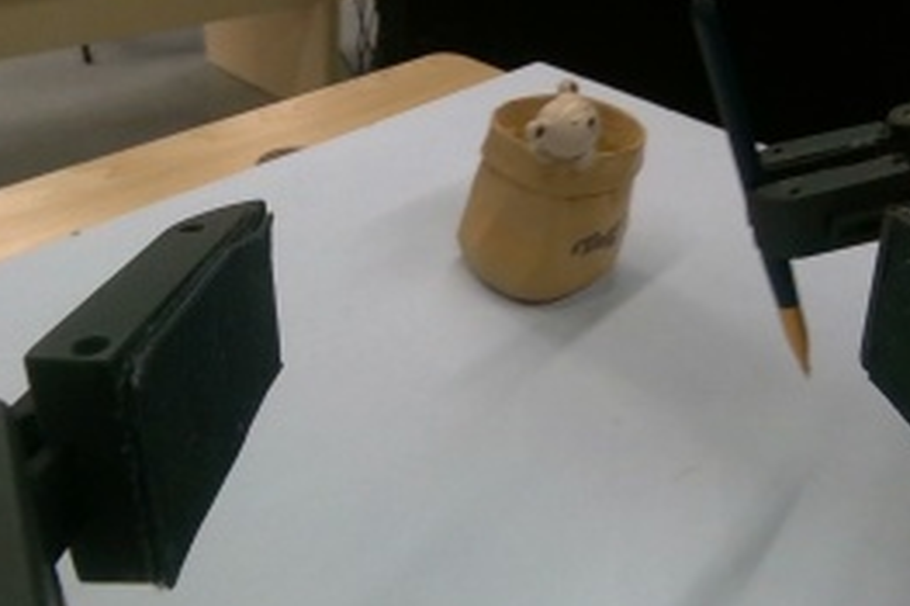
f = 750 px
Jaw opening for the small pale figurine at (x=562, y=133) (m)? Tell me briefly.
roughly 0.027 m
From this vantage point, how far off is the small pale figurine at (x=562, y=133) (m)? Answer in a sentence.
The camera is 0.307 m from the small pale figurine at (x=562, y=133).
